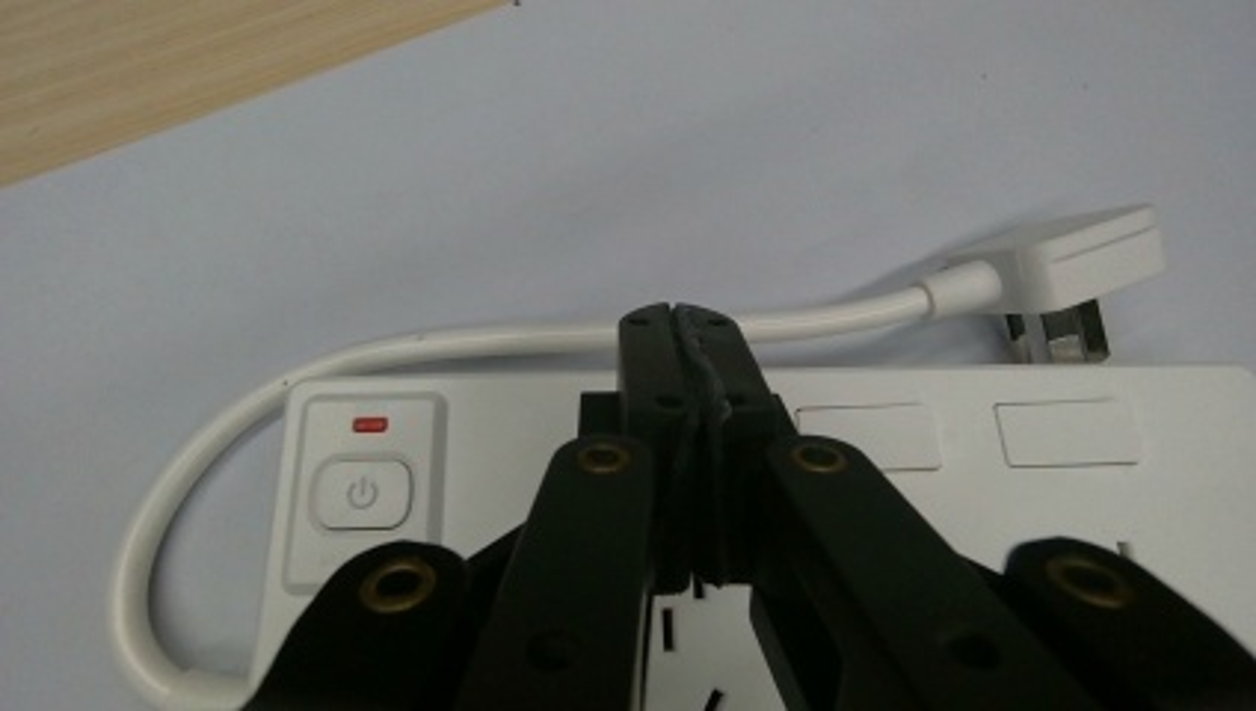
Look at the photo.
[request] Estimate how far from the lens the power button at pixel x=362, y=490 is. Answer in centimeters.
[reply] 12.4 cm.
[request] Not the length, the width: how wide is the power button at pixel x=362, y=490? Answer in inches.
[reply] 0.5 in.
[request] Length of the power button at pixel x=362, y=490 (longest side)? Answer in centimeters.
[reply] 1.8 cm.
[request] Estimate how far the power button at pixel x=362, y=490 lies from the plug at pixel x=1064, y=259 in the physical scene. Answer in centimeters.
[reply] 15.6 cm.
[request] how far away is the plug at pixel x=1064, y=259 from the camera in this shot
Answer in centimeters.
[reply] 14.0 cm.
